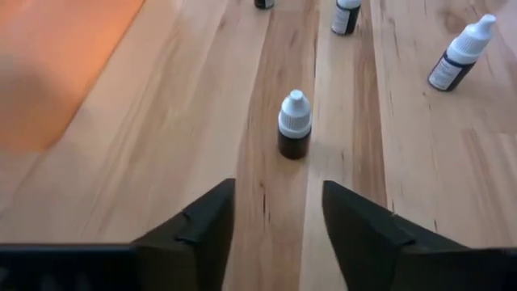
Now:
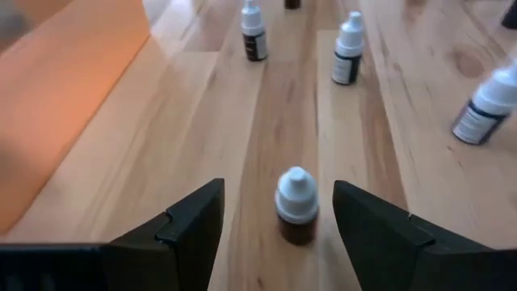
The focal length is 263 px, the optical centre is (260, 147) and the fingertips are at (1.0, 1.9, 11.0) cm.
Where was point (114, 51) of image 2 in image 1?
out of view
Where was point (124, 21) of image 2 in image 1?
out of view
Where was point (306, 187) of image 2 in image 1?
[303, 106]
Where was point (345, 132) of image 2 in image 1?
[338, 76]
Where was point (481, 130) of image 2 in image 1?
[450, 78]
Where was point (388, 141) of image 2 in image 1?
[373, 86]
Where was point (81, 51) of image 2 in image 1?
out of view
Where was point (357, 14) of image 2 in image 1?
out of view
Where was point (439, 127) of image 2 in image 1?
[418, 75]
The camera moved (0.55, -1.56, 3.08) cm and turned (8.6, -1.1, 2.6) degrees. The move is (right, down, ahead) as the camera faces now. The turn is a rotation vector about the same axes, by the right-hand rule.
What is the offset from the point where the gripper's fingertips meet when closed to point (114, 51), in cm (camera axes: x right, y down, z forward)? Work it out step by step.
Same point in image 1: out of view, so can't triangulate
Depth ~ 22.9 cm
Right of the camera ~ -12.9 cm
Down from the camera ~ -8.5 cm
From the fingertips = (right, down, depth) - fingertips = (-12.9, -8.5, 22.9) - (1.0, 1.9, 11.0) = (-13.9, -10.4, 11.9) cm
Would closing now pinch that exact spot? no
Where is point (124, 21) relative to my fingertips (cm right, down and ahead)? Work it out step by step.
Same point in image 1: out of view, so can't triangulate
Depth ~ 24.1 cm
Right of the camera ~ -12.6 cm
Down from the camera ~ -11.7 cm
From the fingertips = (right, down, depth) - fingertips = (-12.6, -11.7, 24.1) - (1.0, 1.9, 11.0) = (-13.6, -13.6, 13.1) cm
Would closing now pinch that exact spot? no
